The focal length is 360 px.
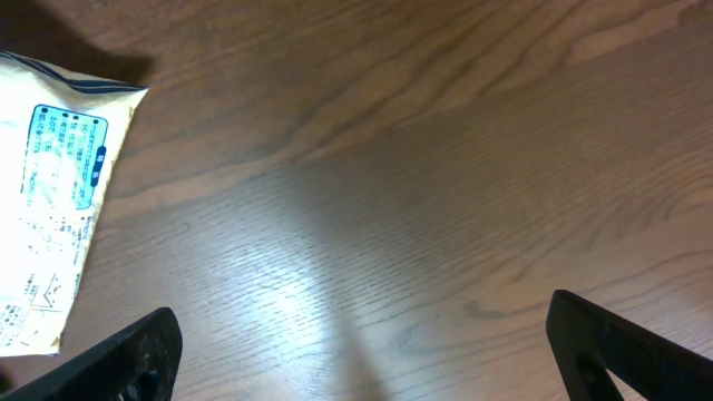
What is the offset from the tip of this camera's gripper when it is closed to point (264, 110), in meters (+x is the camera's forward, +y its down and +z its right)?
(0.156, -0.096, -0.061)

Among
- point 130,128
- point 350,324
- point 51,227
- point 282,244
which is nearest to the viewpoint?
point 51,227

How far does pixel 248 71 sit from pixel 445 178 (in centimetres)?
16.8

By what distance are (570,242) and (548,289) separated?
0.168ft

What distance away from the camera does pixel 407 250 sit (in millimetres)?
307

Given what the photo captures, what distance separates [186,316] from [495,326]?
0.283 m

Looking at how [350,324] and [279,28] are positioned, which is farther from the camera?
[350,324]

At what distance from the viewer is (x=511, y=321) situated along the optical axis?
0.355 meters

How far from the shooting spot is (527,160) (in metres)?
0.301

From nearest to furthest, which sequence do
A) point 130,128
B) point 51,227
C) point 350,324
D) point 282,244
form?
1. point 51,227
2. point 130,128
3. point 282,244
4. point 350,324

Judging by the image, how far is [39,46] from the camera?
0.216m

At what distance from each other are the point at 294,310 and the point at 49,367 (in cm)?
19.5

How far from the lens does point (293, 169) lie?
0.268 meters

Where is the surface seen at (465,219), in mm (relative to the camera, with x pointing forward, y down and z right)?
(309, 18, 95)

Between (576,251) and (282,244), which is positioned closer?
(282,244)

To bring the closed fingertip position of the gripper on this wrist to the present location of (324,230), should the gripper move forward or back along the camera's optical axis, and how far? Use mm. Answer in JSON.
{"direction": "forward", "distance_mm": 193}

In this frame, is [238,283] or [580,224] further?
[580,224]

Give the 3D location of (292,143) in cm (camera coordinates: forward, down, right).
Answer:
(26.1, -4.0, -4.4)

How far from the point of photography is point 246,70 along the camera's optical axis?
241 millimetres

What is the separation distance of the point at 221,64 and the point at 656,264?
1.468ft

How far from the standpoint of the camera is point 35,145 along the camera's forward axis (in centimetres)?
19.5

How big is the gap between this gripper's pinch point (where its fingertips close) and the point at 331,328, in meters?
0.238

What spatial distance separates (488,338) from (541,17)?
0.944 ft

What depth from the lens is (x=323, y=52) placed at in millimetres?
246

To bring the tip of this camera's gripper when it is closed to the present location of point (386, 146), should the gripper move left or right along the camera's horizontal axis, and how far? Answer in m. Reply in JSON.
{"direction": "right", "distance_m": 0.025}

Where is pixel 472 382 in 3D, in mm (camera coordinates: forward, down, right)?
(372, 191, 124)

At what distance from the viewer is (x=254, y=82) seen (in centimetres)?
24.4
